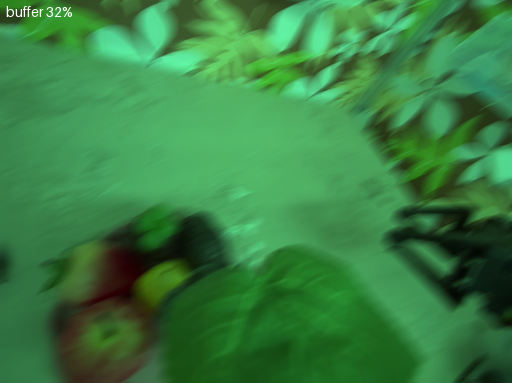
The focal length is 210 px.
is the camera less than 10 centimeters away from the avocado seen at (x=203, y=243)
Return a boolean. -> False
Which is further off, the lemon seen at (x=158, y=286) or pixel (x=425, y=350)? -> pixel (x=425, y=350)
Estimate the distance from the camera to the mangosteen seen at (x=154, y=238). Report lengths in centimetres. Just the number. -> 23.9
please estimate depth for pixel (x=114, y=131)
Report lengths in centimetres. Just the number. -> 36.5
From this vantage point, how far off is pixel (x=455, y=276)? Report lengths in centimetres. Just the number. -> 19.6
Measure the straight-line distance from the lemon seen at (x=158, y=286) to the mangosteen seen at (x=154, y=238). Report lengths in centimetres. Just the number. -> 4.7
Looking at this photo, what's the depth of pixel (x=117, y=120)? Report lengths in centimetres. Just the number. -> 38.0
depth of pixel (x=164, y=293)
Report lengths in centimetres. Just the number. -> 22.3
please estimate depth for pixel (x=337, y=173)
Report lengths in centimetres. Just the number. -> 54.6
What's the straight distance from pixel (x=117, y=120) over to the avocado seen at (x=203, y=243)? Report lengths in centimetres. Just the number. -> 28.0
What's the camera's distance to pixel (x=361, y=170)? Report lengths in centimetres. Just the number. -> 59.6
